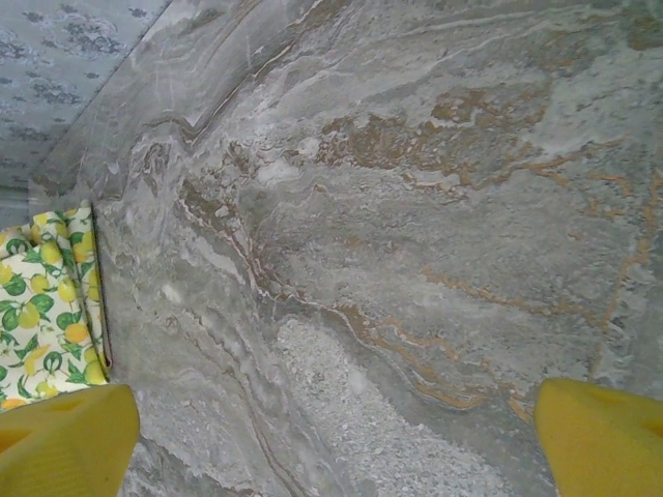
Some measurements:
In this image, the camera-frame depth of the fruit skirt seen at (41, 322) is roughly 16.4 inches.
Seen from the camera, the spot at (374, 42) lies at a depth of 8.3 inches.
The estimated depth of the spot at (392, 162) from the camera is 7.9 inches.
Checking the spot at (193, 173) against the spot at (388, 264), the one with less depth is the spot at (388, 264).
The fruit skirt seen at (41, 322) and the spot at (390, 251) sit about 15.8 inches from each other.
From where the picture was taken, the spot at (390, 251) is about 7.9 inches away.
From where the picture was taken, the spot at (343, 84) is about 8.8 inches away.
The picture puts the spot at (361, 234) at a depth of 8.4 inches.
